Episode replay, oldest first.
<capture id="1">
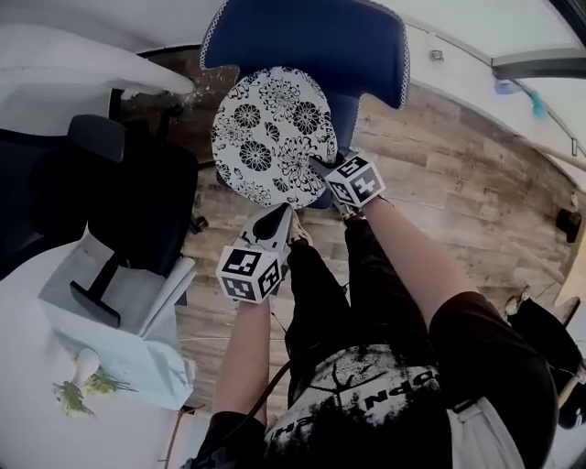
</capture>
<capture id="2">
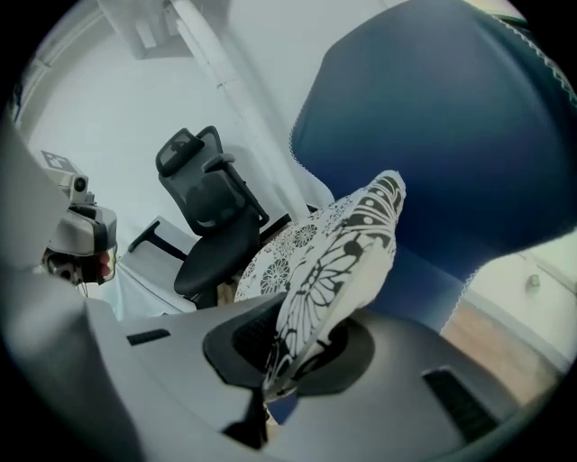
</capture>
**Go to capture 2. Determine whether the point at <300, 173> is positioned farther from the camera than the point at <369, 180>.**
yep

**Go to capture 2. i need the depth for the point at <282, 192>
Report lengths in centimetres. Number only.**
71.9

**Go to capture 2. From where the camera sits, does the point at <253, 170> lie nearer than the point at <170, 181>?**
nope

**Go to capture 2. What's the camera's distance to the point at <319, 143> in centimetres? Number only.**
26.4

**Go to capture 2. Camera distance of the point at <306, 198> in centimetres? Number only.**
103.1

